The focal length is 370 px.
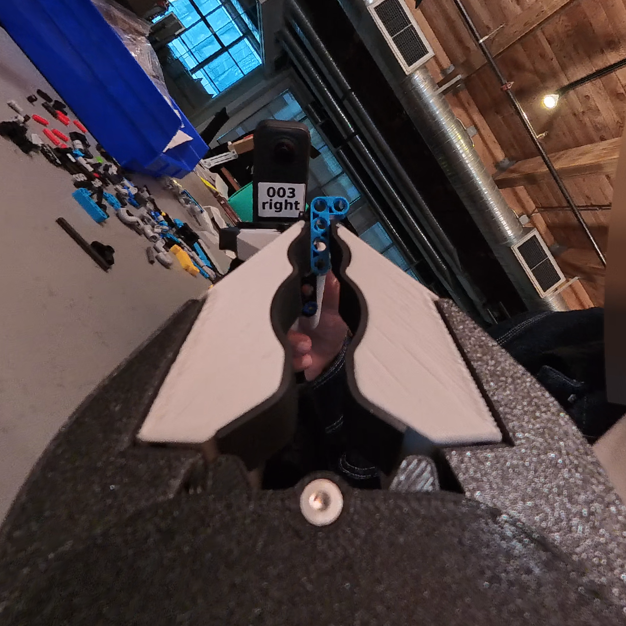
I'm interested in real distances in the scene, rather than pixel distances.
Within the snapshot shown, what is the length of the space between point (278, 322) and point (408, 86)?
13.100 feet

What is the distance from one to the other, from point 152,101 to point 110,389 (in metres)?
0.484

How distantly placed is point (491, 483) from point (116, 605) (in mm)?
52

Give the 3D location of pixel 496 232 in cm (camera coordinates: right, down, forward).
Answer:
(195.9, -88.7, 378.9)

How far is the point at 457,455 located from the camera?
0.065 meters

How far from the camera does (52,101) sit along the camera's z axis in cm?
39.5

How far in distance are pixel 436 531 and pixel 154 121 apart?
52.4cm

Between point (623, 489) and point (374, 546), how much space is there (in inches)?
11.72

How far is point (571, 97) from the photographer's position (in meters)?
2.824

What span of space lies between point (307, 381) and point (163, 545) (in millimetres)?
280

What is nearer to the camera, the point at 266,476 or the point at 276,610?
the point at 276,610

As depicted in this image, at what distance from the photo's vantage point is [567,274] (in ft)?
13.588

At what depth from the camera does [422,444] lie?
6.7 centimetres

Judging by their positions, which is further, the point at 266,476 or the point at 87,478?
the point at 266,476

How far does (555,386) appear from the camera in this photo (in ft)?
1.036

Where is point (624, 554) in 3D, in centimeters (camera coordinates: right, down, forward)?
(4.2, 3.2, 5.4)

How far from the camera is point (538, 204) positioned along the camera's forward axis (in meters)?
4.107

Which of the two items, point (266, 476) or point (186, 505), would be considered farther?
point (266, 476)

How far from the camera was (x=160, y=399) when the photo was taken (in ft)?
0.243

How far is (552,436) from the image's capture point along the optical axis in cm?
6.6

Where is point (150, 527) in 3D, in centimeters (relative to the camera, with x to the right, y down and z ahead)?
(-2.1, 2.7, 5.4)
